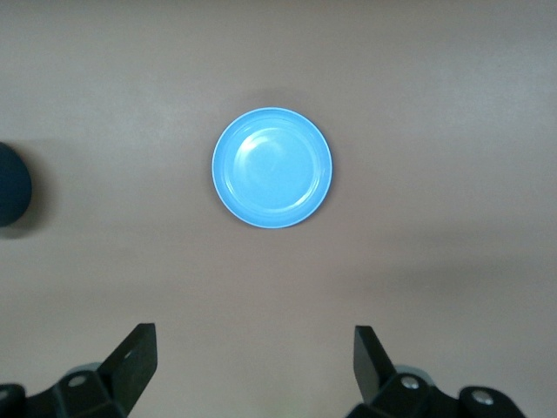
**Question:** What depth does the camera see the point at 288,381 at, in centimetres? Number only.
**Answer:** 63.7

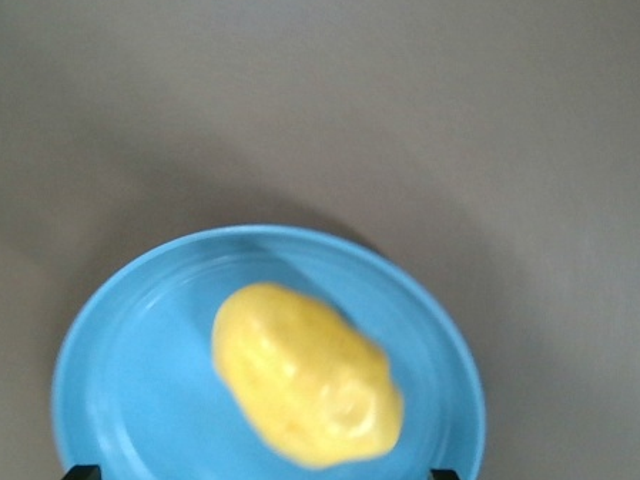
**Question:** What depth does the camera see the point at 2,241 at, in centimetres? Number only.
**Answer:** 25.7

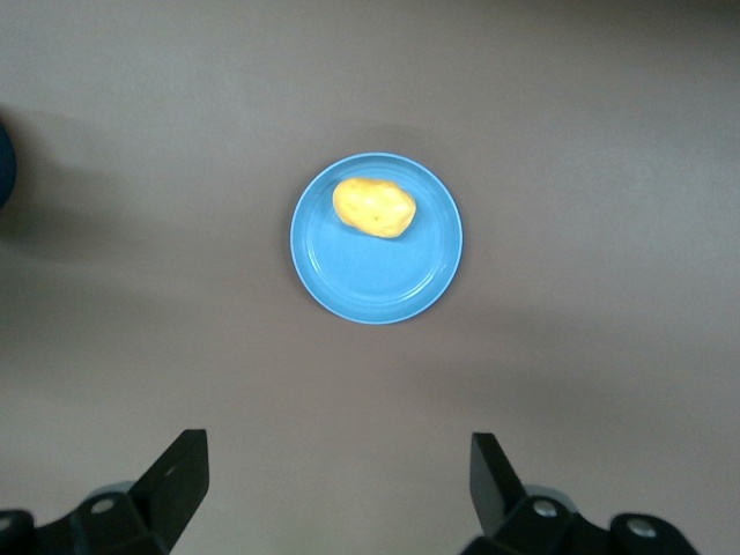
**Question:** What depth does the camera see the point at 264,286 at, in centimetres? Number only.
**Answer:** 55.3

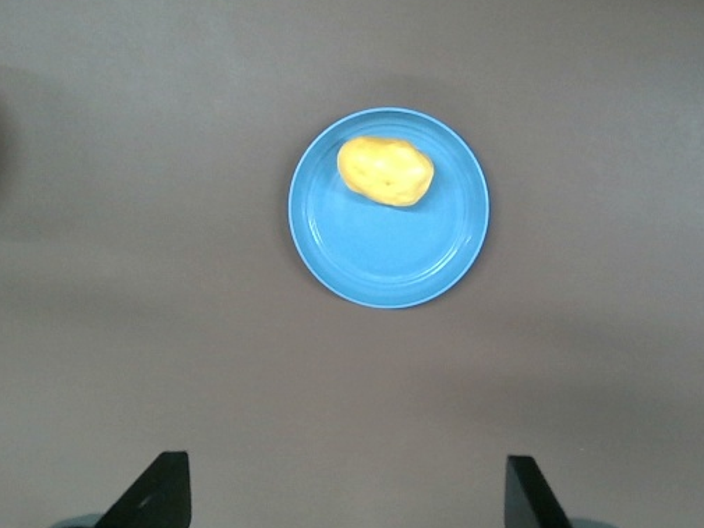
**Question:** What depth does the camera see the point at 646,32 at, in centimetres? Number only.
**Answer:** 50.4

